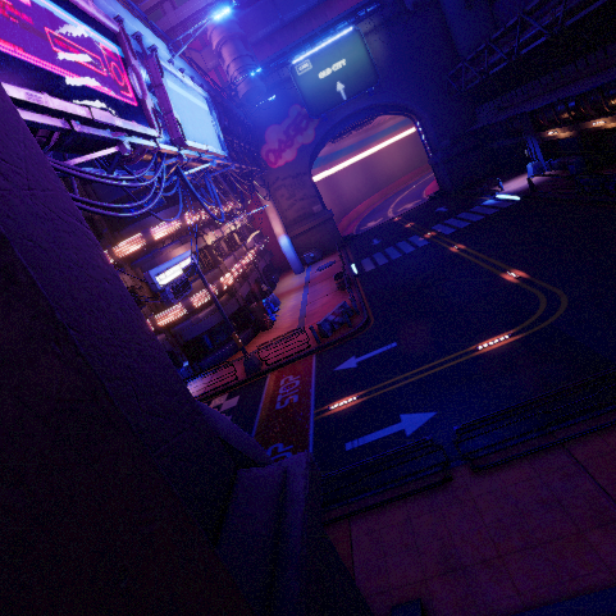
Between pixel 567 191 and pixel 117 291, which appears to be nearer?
pixel 117 291

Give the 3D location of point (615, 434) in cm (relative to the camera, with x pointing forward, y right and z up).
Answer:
(881, 630, -259)

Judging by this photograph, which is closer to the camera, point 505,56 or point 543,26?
point 543,26

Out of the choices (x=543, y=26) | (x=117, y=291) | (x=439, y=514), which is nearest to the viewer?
(x=117, y=291)

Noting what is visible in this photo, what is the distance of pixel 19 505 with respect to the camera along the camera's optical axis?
52.0 inches

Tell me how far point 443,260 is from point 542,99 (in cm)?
1017

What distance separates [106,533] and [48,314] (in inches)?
37.3

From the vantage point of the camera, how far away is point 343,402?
49.7 feet

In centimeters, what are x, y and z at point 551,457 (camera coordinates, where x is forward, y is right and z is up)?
(899, 512, -315)

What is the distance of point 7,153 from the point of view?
3683 mm

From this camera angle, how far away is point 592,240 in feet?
59.6

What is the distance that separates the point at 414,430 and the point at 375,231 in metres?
35.7

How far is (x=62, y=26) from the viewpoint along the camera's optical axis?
8.25 metres

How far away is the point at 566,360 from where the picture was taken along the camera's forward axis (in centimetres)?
1187

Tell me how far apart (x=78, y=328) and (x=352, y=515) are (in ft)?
27.8

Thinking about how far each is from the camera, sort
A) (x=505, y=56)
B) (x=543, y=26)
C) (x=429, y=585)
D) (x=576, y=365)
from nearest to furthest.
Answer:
(x=429, y=585) → (x=576, y=365) → (x=543, y=26) → (x=505, y=56)

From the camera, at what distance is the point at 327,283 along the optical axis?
32660 mm

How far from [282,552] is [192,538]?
110 inches

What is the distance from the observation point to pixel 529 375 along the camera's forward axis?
1198 cm

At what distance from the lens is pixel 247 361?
21.8 meters

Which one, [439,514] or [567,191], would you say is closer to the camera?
[439,514]

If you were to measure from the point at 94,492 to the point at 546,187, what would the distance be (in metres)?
33.0

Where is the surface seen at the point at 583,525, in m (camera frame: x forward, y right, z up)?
(7.46, 4.77, -3.77)
